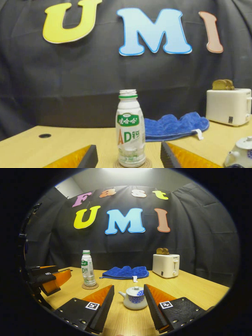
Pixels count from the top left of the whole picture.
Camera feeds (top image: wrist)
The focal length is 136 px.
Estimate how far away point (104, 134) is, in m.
0.503
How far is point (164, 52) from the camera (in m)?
0.579
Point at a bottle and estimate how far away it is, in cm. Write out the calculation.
Pixel: (131, 131)
Endpoints: (116, 129), (145, 128)
Size in the image = √((145 − 116)² + (129 − 128)²) = 29 px
Actual size ≈ 5.4 cm
Depth = focal length × actual size ÷ size in the image = 136 × 5.4 ÷ 29 = 25.3 cm
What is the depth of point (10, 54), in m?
0.525
